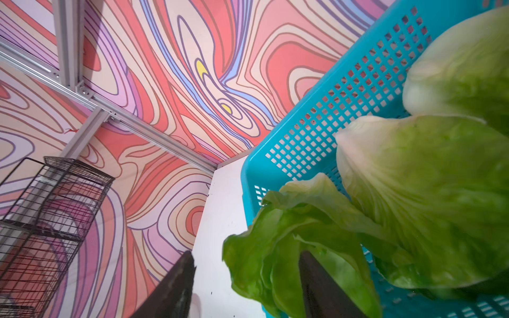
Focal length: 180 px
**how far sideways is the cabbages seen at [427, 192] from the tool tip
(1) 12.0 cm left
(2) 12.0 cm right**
2

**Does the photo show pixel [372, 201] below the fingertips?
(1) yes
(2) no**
2

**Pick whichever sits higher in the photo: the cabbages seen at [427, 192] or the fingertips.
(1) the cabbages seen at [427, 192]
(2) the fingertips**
1

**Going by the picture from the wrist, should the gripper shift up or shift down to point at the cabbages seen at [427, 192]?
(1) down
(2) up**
2

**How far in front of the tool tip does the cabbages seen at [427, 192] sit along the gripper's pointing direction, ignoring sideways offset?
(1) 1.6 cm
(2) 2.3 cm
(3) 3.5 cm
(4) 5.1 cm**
3

